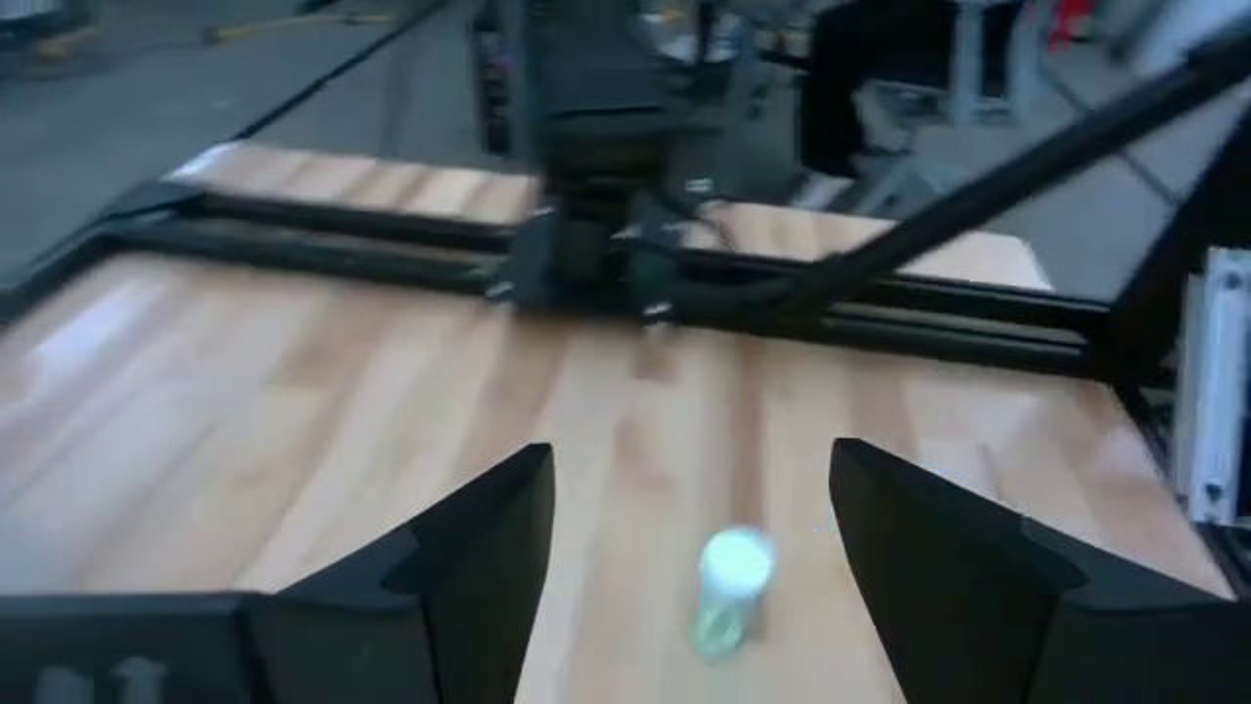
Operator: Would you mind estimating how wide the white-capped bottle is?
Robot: 1.0 inches
